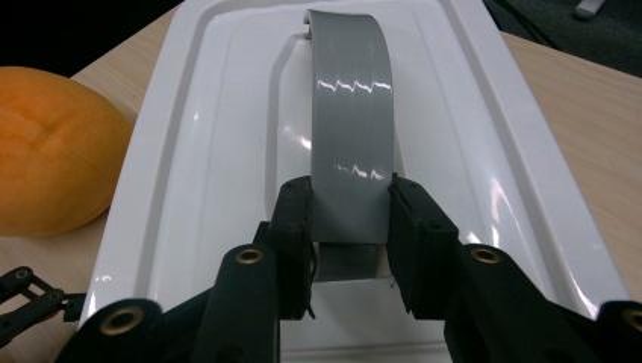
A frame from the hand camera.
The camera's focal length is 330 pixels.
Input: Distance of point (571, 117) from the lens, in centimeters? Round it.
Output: 29 cm.
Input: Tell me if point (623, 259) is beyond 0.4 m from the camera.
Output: No.
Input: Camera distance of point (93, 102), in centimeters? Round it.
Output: 24 cm.
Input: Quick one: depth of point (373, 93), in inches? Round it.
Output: 4 in.
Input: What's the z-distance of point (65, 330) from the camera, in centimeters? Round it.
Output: 23 cm.
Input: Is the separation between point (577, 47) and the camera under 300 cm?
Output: Yes.
